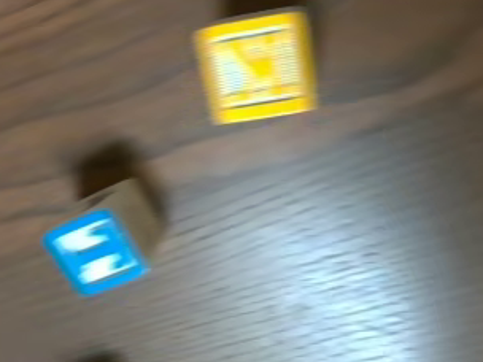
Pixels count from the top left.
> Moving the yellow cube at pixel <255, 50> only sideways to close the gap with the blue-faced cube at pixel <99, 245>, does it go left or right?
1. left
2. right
1
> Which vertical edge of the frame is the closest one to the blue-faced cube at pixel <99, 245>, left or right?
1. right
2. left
2
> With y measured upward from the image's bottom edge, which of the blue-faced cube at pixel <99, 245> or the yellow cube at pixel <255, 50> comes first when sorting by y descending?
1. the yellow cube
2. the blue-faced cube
1
